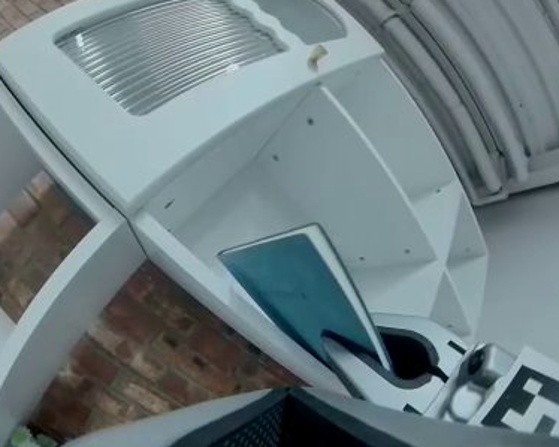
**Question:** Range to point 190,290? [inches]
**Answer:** Roughly 14.4in from the viewpoint.

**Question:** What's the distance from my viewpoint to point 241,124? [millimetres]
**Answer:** 237mm from the camera.

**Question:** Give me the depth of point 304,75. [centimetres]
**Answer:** Around 29.6cm.

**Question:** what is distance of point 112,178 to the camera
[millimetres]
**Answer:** Point 112,178 sits about 159mm away.

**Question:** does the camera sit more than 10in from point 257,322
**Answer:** No.

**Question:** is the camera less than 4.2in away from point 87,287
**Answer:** No.

